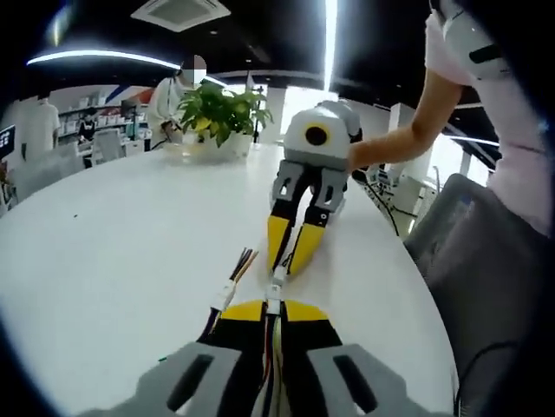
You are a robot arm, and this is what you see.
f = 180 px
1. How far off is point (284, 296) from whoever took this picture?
0.159 m
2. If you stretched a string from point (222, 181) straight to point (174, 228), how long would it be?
0.245 m
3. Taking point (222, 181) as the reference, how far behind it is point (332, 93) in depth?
3.918 m
